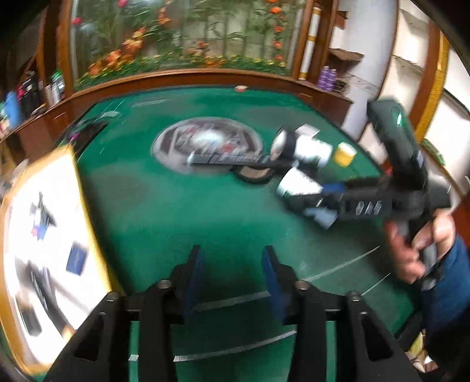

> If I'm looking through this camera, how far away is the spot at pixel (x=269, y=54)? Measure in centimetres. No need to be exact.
The distance from the camera to the spot at pixel (x=269, y=54) is 103 cm.
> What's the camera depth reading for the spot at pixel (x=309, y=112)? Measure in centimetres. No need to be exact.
Along the camera's viewing axis, the spot at pixel (x=309, y=112) is 52 cm out.
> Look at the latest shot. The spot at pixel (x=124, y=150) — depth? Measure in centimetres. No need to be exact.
From the lens, the spot at pixel (x=124, y=150) is about 27 cm away.
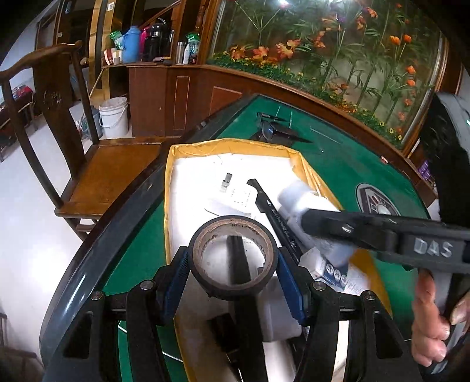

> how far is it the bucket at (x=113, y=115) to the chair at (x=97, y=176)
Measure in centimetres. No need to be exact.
distance from the bucket at (x=113, y=115) to the chair at (x=97, y=176) is roughly 119 cm
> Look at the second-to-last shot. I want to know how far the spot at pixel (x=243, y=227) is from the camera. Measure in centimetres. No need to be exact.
The depth at the spot at pixel (x=243, y=227) is 20 cm.
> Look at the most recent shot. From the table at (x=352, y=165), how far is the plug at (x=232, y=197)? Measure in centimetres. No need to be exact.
Going straight from the table at (x=352, y=165) to the plug at (x=232, y=197) covers 38 cm.
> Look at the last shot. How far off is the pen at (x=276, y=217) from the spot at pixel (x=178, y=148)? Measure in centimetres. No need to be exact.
The spot at pixel (x=178, y=148) and the pen at (x=276, y=217) sit about 14 cm from each other.
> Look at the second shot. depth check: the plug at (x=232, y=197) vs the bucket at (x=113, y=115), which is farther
Checking the plug at (x=232, y=197) against the bucket at (x=113, y=115), the farther from the camera turns out to be the bucket.
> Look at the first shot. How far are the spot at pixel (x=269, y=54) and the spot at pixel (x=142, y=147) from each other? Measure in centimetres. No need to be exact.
The direct distance between the spot at pixel (x=269, y=54) and the spot at pixel (x=142, y=147) works out to 137 cm.
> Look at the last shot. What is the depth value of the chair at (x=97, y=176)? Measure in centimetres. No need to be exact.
The camera is separated from the chair at (x=97, y=176) by 51 cm.
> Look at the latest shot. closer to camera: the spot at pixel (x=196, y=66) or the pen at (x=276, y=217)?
In the depth comparison of the spot at pixel (x=196, y=66) and the pen at (x=276, y=217), the closer one is the pen at (x=276, y=217).
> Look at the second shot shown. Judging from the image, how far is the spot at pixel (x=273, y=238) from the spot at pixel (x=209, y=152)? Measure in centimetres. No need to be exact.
The estimated distance from the spot at pixel (x=209, y=152) to the spot at pixel (x=273, y=238) is 14 cm.
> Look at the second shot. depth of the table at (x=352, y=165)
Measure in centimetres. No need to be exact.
The camera is separated from the table at (x=352, y=165) by 38 cm.
